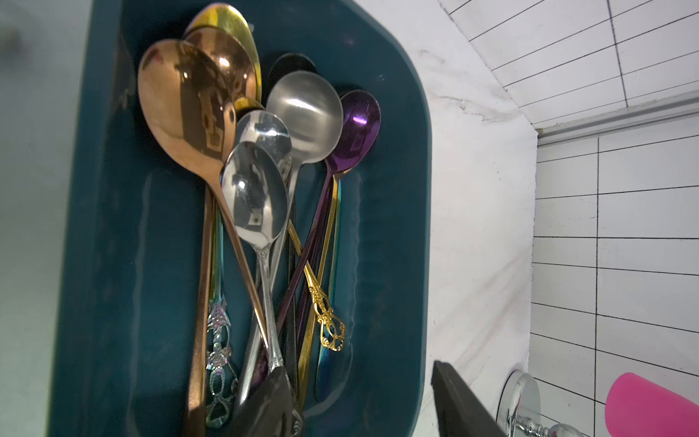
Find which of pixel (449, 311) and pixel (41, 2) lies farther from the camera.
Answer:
pixel (449, 311)
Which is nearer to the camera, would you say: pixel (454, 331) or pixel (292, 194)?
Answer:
pixel (292, 194)
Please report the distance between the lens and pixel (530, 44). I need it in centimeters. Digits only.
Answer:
37.2
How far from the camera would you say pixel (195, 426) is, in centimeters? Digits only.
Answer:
13.3
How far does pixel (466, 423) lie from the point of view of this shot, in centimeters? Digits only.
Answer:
6.0
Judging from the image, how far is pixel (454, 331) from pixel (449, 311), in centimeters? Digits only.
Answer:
2.7
